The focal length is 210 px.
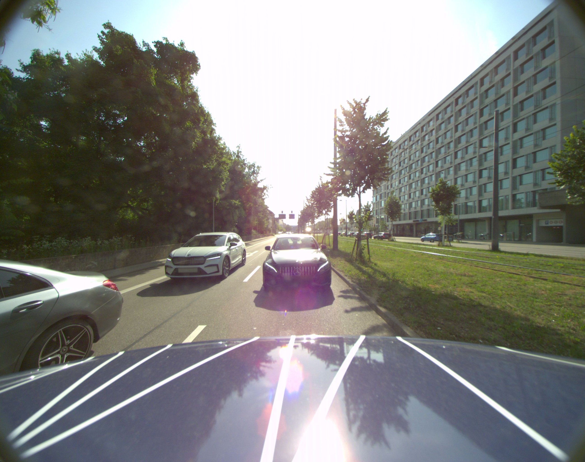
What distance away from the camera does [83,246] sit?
8153 millimetres

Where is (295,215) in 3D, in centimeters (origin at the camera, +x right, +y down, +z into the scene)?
(59, -567, 6474)

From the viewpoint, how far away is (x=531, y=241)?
3176 cm

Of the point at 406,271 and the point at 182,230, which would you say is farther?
the point at 182,230

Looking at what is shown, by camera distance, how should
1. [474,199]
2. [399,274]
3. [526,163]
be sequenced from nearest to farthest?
[399,274] → [526,163] → [474,199]

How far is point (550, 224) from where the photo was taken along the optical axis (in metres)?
29.7

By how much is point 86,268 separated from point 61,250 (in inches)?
40.4

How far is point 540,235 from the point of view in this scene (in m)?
31.3

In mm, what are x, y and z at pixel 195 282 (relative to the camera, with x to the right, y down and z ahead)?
(-2905, 1470, 6096)

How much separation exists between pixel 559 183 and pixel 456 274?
30.2ft

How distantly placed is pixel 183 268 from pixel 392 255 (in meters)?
11.2

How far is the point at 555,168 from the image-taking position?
10.3m

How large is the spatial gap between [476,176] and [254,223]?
4505cm

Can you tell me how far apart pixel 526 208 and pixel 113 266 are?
47.8 meters

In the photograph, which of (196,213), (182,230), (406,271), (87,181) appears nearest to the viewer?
(406,271)

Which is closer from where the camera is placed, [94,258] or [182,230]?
[94,258]

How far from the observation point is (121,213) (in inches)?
878

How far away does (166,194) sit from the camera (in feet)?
70.1

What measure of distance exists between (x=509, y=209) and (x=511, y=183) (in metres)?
4.14

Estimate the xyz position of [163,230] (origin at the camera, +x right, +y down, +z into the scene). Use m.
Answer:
(-8.88, -0.18, 13.96)

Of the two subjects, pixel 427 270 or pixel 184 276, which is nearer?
pixel 184 276

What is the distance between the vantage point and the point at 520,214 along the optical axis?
1263 inches

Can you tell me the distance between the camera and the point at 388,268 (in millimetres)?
8482
